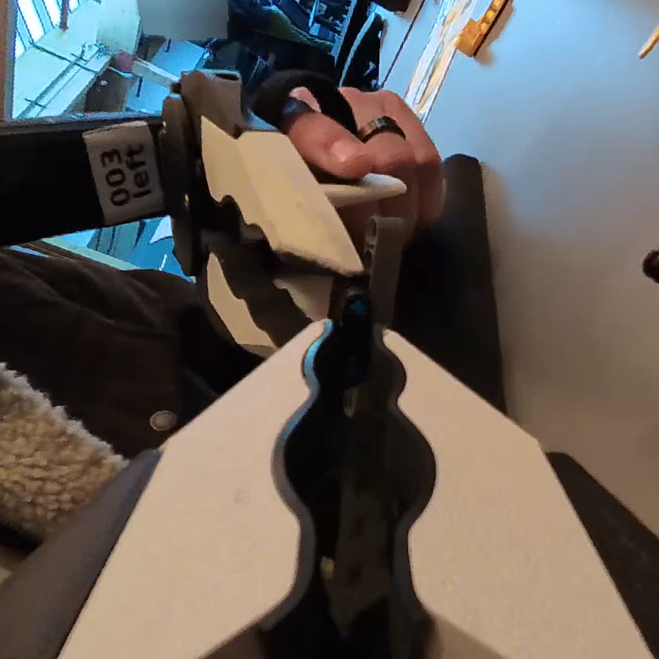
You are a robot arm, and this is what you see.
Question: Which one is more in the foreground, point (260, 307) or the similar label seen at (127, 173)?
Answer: point (260, 307)

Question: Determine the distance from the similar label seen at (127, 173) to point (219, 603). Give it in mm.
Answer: 239 millimetres

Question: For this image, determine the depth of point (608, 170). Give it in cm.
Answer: 23.0 centimetres

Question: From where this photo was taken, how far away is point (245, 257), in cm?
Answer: 23.3 centimetres

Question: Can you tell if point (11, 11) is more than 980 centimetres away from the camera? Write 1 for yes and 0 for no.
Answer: 0

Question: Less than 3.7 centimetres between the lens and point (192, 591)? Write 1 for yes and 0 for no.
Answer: 0

